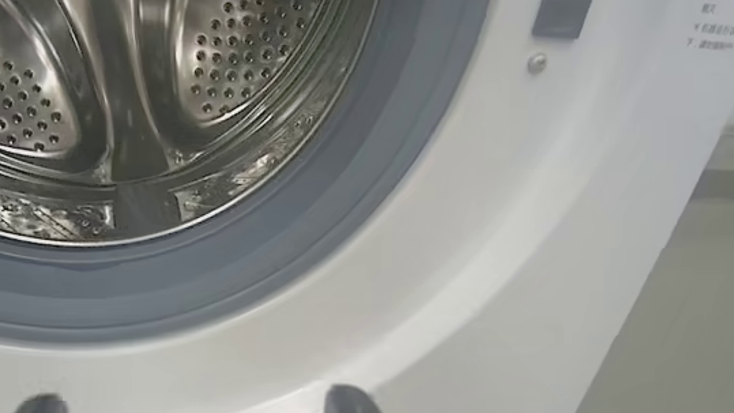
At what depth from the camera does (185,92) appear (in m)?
0.600

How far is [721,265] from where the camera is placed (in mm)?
1276

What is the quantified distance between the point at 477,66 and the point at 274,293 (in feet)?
0.457

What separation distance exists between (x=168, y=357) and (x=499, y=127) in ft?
0.644

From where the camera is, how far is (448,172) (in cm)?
34.2

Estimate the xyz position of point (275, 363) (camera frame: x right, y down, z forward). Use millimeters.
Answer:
(-48, 85, 358)

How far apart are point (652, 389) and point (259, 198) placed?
0.737 metres

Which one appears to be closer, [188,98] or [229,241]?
[229,241]

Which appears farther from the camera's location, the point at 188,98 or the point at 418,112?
the point at 188,98

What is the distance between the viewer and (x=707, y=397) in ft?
2.978

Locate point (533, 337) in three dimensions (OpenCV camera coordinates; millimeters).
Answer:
(90, 73, 385)

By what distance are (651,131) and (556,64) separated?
5.5 cm

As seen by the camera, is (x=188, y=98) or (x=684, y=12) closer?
(x=684, y=12)

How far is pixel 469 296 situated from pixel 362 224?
6.9 centimetres

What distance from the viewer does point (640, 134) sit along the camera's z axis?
0.344 meters

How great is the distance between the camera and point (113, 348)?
1.058ft

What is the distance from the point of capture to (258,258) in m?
0.326

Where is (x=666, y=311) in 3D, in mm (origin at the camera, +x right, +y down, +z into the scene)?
(440, 163, 1093)

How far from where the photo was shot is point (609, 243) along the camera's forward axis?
1.216 feet

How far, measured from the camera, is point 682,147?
1.169ft

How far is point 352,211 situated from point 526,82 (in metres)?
0.094
